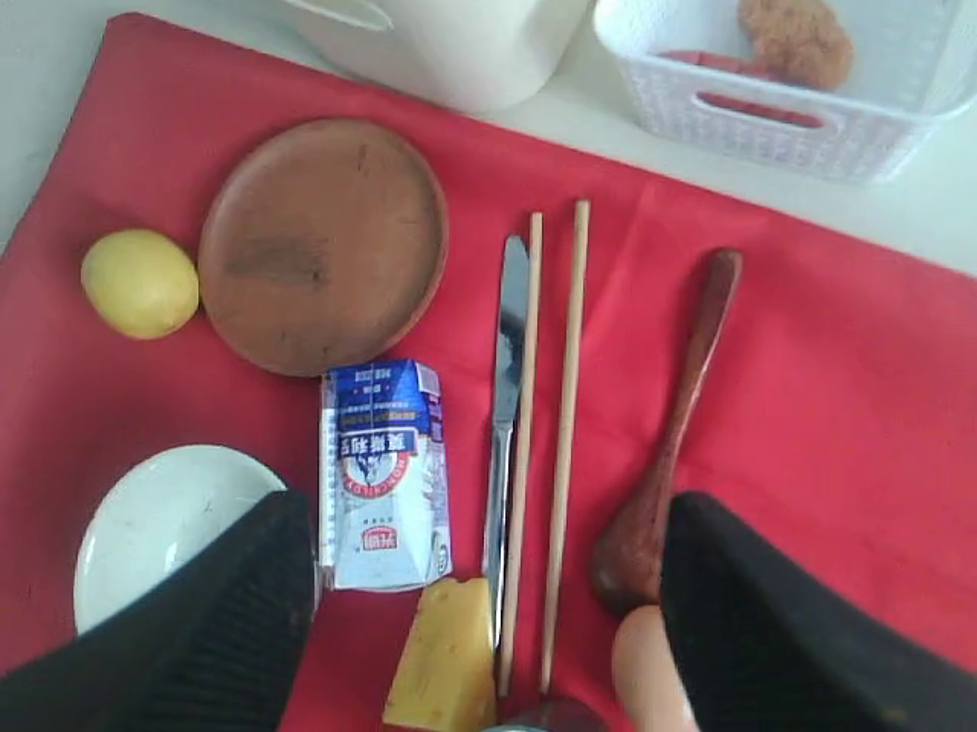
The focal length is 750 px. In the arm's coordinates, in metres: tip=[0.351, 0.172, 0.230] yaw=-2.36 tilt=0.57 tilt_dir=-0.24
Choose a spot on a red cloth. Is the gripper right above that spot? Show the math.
Red cloth: at (832, 433)
Spot straight below the gripper: (641, 474)
Error right in the picture ~ 0.082 m
Error up in the picture ~ 0.020 m
Picture right, in the arm's axes = (cos(yaw), sin(yaw)) = (cos(-2.36), sin(-2.36)) = (-0.710, -0.704)
Picture up, in the arm's axes = (-sin(yaw), cos(yaw)) = (0.704, -0.710)
Move = error right * picture right + error up * picture up = 0.082 * (-0.710, -0.704) + 0.020 * (0.704, -0.710) = (-0.044, -0.072) m
Target = tip + move = (0.351, 0.172) + (-0.044, -0.072) = (0.307, 0.100) m
Length of the move = sqrt((-0.044)**2 + (-0.072)**2) = 0.084 m
Lined up (within 0.02 m)? 0.084 >= 0.02, so no
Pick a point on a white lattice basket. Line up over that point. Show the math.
White lattice basket: at (913, 72)
Spot straight below the gripper: (641, 474)
Error right in the picture ~ 0.124 m
Error up in the picture ~ 0.191 m
Picture right, in the arm's axes = (cos(yaw), sin(yaw)) = (cos(-2.36), sin(-2.36)) = (-0.710, -0.704)
Picture up, in the arm's axes = (-sin(yaw), cos(yaw)) = (0.704, -0.710)
Move = error right * picture right + error up * picture up = 0.124 * (-0.710, -0.704) + 0.191 * (0.704, -0.710) = (0.046, -0.223) m
Target = tip + move = (0.351, 0.172) + (0.046, -0.223) = (0.397, -0.051) m
Length of the move = sqrt(0.046**2 + (-0.223)**2) = 0.228 m
Lined up to begin with (within 0.02 m)? 0.228 >= 0.02, so no
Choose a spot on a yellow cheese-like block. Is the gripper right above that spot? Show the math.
Yellow cheese-like block: at (443, 693)
Spot straight below the gripper: (641, 474)
Error right in the picture ~ -0.078 m
Error up in the picture ~ -0.092 m
Picture right, in the arm's axes = (cos(yaw), sin(yaw)) = (cos(-2.36), sin(-2.36)) = (-0.710, -0.704)
Picture up, in the arm's axes = (-sin(yaw), cos(yaw)) = (0.704, -0.710)
Move = error right * picture right + error up * picture up = -0.078 * (-0.710, -0.704) + (-0.092) * (0.704, -0.710) = (-0.009, 0.120) m
Target = tip + move = (0.351, 0.172) + (-0.009, 0.120) = (0.342, 0.292) m
Length of the move = sqrt((-0.009)**2 + 0.120**2) = 0.120 m
Lined up (within 0.02 m)? 0.120 >= 0.02, so no
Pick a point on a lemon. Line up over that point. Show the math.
Lemon: at (141, 282)
Spot straight below the gripper: (641, 474)
Error right in the picture ~ -0.256 m
Error up in the picture ~ 0.092 m
Picture right, in the arm's axes = (cos(yaw), sin(yaw)) = (cos(-2.36), sin(-2.36)) = (-0.710, -0.704)
Picture up, in the arm's axes = (-sin(yaw), cos(yaw)) = (0.704, -0.710)
Move = error right * picture right + error up * picture up = -0.256 * (-0.710, -0.704) + 0.092 * (0.704, -0.710) = (0.247, 0.115) m
Target = tip + move = (0.351, 0.172) + (0.247, 0.115) = (0.598, 0.287) m
Length of the move = sqrt(0.247**2 + 0.115**2) = 0.272 m
Lined up to begin with (within 0.02 m)? 0.272 >= 0.02, so no
